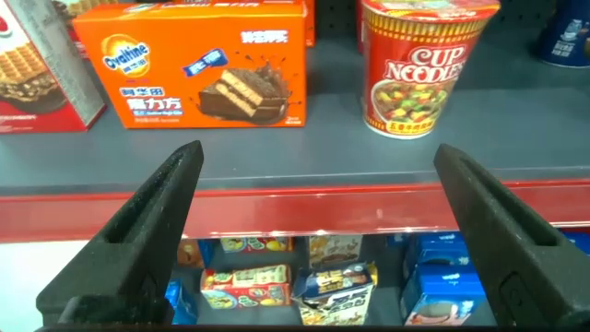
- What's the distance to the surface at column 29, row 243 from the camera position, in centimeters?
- Close to 24.5 centimeters.
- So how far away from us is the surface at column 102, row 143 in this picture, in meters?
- It's 0.261 meters away.
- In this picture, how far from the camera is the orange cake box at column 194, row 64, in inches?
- 9.0 inches or so.
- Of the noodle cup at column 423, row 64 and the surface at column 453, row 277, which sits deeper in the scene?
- Looks like the surface at column 453, row 277.
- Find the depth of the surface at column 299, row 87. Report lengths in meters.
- It's 0.242 meters away.
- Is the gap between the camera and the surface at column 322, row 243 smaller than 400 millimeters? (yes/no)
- no
